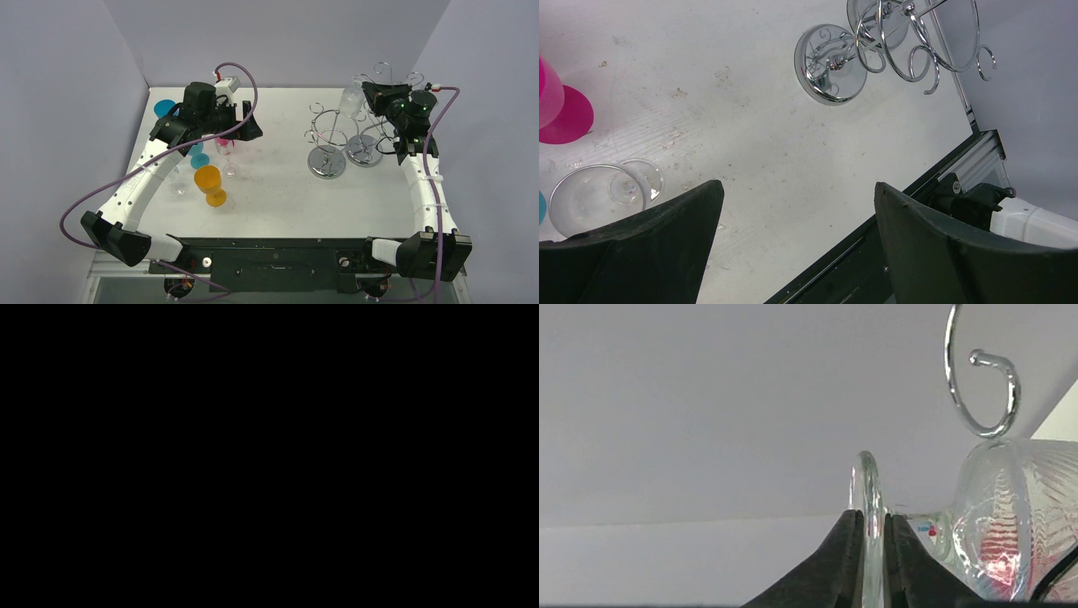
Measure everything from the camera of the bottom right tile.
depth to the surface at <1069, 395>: 67.5 cm
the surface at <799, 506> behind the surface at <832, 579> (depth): 91.0 cm
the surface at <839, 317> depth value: 57.4 cm
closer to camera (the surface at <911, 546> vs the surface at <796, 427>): the surface at <911, 546>
